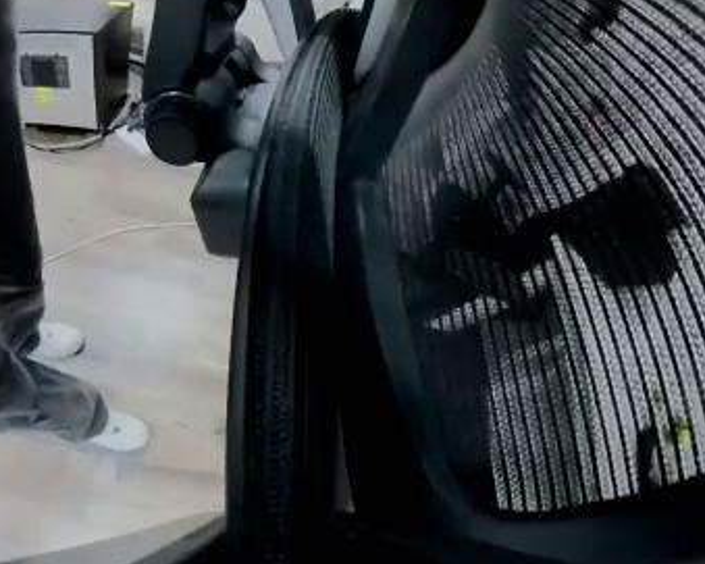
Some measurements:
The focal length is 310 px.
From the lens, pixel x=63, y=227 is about 96 cm away.
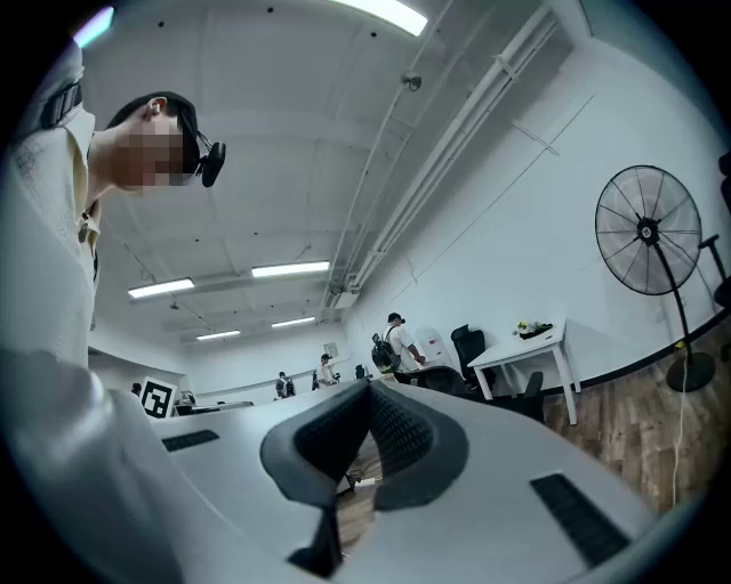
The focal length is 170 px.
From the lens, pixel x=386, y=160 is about 276 cm away.
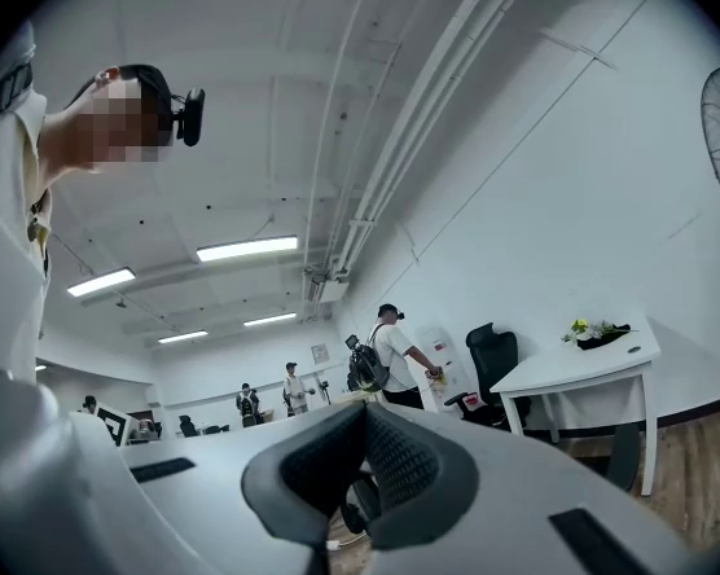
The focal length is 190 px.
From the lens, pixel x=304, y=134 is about 235 cm away.
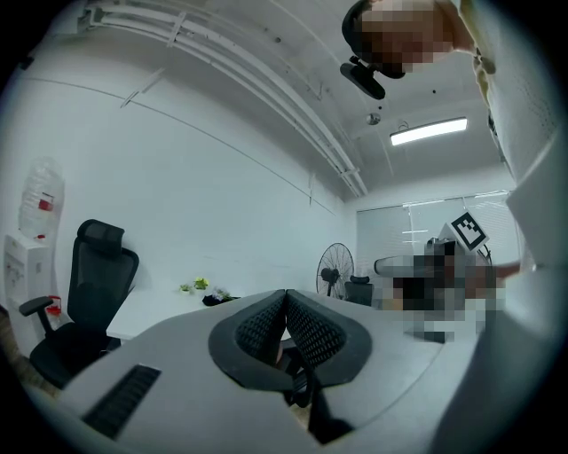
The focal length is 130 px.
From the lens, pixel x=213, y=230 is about 121 cm away.
